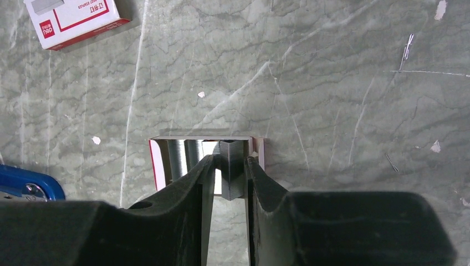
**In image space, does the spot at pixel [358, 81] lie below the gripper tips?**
No.

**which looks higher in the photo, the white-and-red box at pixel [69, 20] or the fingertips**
The white-and-red box at pixel [69, 20] is higher in the photo.

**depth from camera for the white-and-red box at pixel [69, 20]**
The distance between the lens and the white-and-red box at pixel [69, 20] is 0.153 m.

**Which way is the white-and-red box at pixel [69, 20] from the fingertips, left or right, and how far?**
The lateral shift required before the jaws line up with the white-and-red box at pixel [69, 20] is 0.104 m left.

